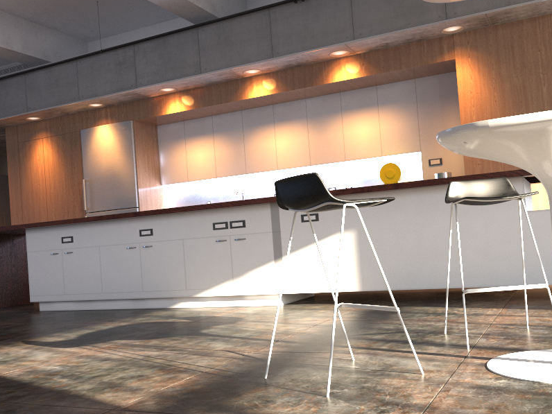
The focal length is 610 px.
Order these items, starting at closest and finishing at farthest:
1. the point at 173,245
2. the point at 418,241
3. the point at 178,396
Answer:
the point at 178,396 < the point at 418,241 < the point at 173,245

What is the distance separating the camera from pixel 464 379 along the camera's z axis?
2.31 metres

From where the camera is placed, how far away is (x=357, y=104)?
7.90 metres

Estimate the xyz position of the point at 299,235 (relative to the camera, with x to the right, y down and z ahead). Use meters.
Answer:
(0.21, 0.25, 5.33)

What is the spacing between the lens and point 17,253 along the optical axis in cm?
792

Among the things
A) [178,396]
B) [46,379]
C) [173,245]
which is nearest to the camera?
[178,396]

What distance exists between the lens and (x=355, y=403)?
82.0 inches

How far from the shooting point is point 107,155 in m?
8.88

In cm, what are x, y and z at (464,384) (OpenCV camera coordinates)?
(69, 65, 224)

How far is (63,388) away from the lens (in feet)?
8.72

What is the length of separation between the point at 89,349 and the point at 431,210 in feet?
9.03

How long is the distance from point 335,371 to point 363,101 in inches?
225

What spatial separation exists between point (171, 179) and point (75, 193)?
1473mm

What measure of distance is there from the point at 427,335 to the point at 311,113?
5223 millimetres

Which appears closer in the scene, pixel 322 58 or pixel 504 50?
pixel 504 50

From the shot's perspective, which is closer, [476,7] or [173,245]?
[173,245]

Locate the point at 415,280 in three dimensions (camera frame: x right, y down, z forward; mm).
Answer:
(1108, 586, 4889)

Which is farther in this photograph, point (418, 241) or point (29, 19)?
point (29, 19)

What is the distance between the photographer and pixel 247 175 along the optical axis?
8.84m

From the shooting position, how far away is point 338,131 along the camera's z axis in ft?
26.3

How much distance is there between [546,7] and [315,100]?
296 centimetres

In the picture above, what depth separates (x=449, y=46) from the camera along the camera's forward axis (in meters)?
6.89

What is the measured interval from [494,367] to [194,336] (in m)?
2.05
